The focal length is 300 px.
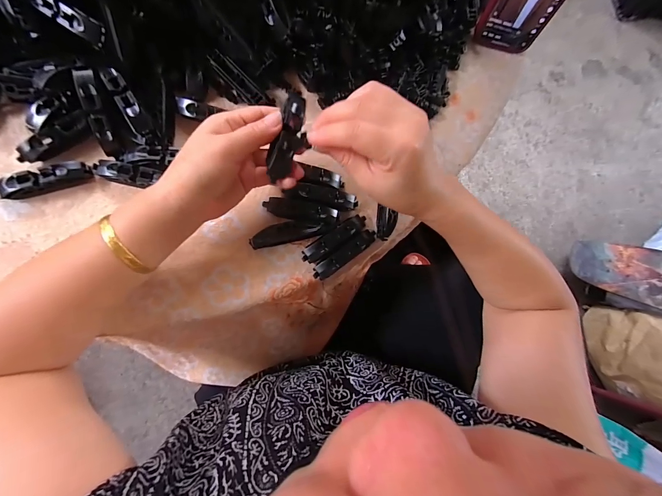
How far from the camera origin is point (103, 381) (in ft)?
3.00

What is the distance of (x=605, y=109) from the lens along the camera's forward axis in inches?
45.12

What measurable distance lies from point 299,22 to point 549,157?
125.2 cm

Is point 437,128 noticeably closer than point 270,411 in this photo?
No

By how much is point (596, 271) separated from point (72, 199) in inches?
61.29

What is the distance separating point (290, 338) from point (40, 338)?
24.1 cm

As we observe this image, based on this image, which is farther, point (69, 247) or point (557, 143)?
point (557, 143)

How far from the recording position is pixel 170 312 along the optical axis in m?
0.29

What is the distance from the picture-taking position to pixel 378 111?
0.685ft

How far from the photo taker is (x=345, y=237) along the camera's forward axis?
31.2cm

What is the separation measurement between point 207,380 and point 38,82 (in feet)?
1.18

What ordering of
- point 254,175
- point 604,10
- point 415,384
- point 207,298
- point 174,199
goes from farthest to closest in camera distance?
point 604,10 → point 415,384 → point 207,298 → point 254,175 → point 174,199

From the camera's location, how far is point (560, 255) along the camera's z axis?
1.20 m

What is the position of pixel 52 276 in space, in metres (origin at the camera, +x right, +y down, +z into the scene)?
(-0.211, 0.022, 0.223)

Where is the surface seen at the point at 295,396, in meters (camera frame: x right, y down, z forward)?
(-0.035, 0.147, 0.293)

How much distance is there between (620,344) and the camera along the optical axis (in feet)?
3.70

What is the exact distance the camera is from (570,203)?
1.20m

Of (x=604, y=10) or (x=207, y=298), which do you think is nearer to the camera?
(x=207, y=298)

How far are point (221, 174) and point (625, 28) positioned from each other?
5.519ft

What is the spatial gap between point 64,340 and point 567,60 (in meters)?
1.66

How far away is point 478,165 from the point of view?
118.0 cm

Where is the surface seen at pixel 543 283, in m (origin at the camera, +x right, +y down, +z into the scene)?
(0.215, 0.036, 0.299)

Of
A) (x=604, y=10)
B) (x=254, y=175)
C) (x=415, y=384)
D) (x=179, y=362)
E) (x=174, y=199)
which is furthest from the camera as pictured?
(x=604, y=10)
